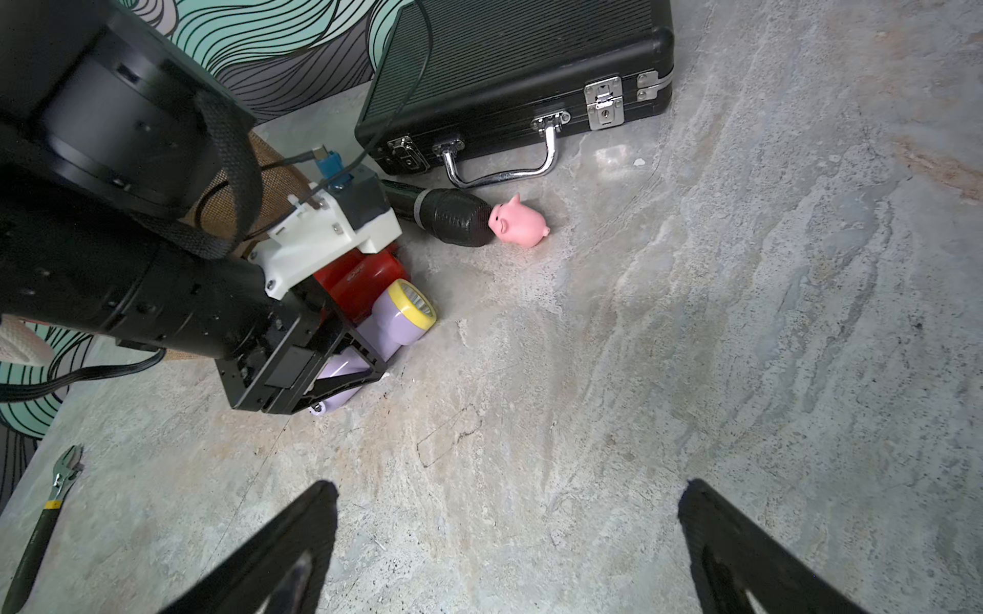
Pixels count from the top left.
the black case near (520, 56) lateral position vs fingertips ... Right: 14 millimeters
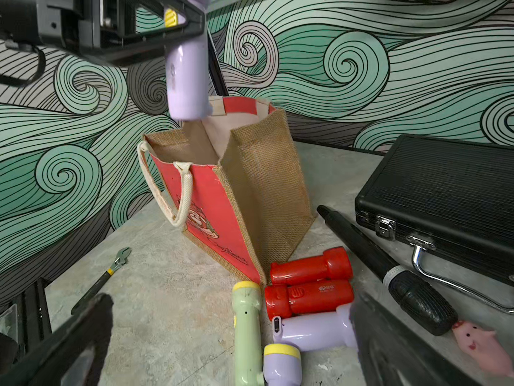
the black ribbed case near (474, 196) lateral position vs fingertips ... Right: 349 millimeters
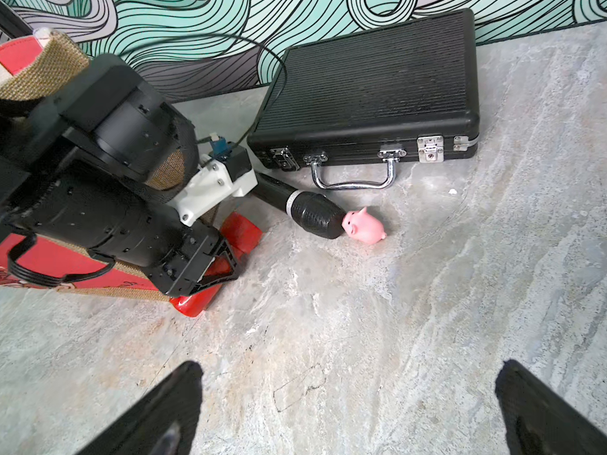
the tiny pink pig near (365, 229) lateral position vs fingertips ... Right: 23 millimeters
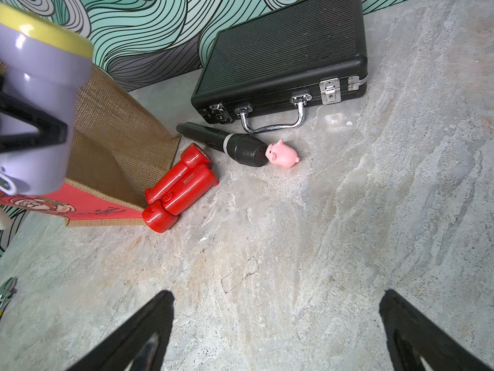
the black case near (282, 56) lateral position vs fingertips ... Right: 13 millimeters
